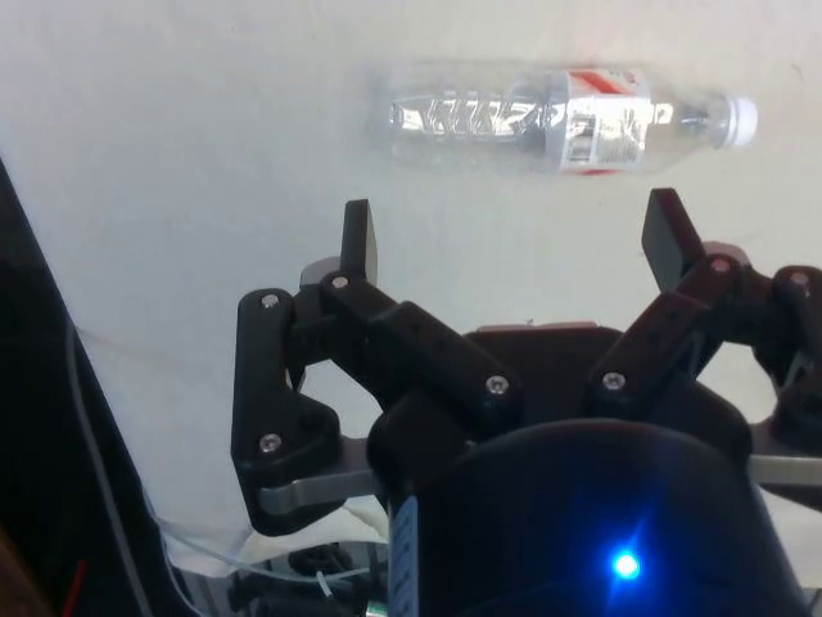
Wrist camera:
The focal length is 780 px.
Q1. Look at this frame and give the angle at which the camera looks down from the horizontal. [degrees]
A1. around 50 degrees

